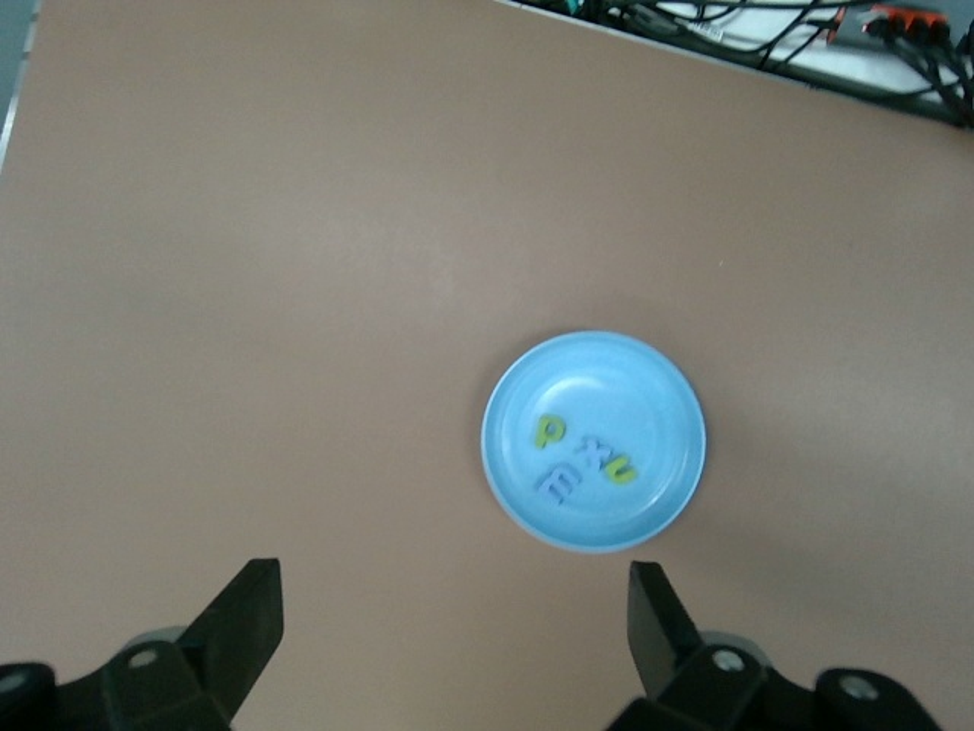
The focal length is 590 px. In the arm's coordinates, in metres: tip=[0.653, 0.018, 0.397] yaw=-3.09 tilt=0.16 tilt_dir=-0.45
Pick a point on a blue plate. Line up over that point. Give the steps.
Blue plate: at (594, 437)
Where the gripper would land: (538, 432)
Offset right in the image ≈ 0.051 m
Offset up in the image ≈ -0.005 m
Image right, in the arm's axes = (cos(yaw), sin(yaw)) = (cos(-3.09), sin(-3.09)) = (-0.999, -0.052)
Image up, in the arm's axes = (-sin(yaw), cos(yaw)) = (0.052, -0.999)
Move = offset right * image right + offset up * image up = 0.051 * (-0.999, -0.052) + (-0.005) * (0.052, -0.999) = (-0.051, 0.002) m
Target = tip + move = (0.653, 0.018) + (-0.051, 0.002) = (0.602, 0.020) m
Length of the move = sqrt((-0.051)^2 + 0.002^2) = 0.051 m
Already lined up (within 0.02 m)? 0.051 >= 0.02, so no
